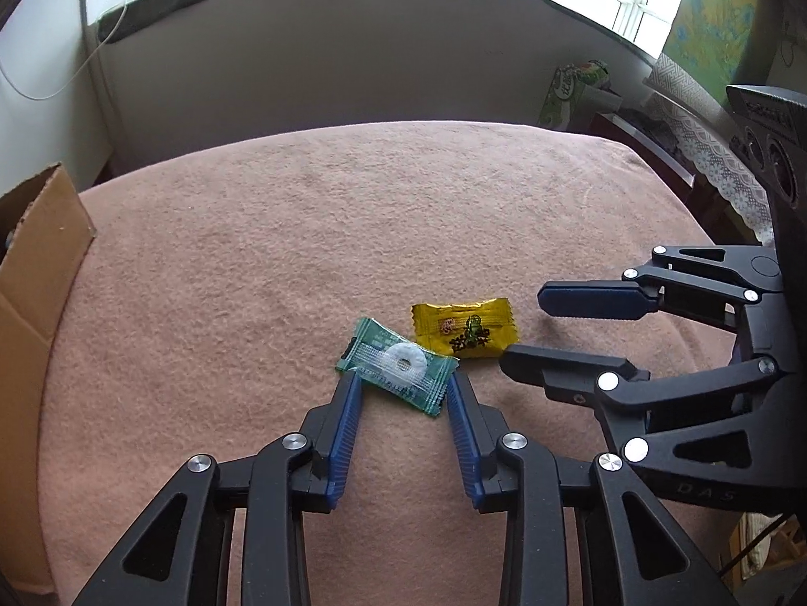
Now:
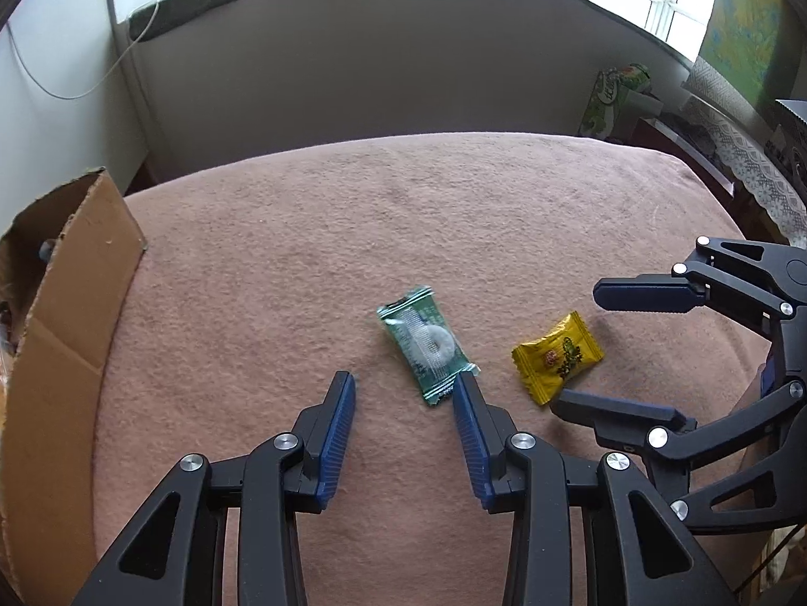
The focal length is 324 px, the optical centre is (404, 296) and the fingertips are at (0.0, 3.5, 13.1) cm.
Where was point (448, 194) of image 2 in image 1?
[360, 176]
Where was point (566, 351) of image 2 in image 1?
[468, 327]
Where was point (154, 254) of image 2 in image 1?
[101, 240]
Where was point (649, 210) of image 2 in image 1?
[581, 189]
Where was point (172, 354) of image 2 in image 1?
[106, 325]
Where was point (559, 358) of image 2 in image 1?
[457, 329]
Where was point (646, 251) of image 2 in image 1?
[570, 227]
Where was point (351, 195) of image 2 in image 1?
[270, 182]
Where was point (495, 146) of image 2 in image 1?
[418, 132]
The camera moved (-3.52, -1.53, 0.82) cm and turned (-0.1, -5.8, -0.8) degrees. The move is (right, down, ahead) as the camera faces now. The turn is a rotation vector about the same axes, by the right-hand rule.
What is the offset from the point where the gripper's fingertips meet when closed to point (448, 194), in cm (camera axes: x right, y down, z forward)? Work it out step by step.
In image 1: (360, 176)
Lens distortion: too large to triangulate
Depth by eye ≈ 19.5 cm
Right of the camera ≈ 2.8 cm
Down from the camera ≈ -6.4 cm
From the fingertips = (right, down, depth) − fingertips = (2.8, -6.4, 19.5) − (0.0, 3.5, 13.1) = (2.8, -9.9, 6.4) cm
Between the fingers? no
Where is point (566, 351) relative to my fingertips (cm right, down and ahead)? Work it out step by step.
In image 1: (468, 327)
Lens distortion: too large to triangulate
Depth by eye ≈ 12.7 cm
Right of the camera ≈ 7.1 cm
Down from the camera ≈ 2.4 cm
From the fingertips = (right, down, depth) − fingertips = (7.1, 2.4, 12.7) − (0.0, 3.5, 13.1) = (7.1, -1.1, -0.4) cm
Between the fingers? no
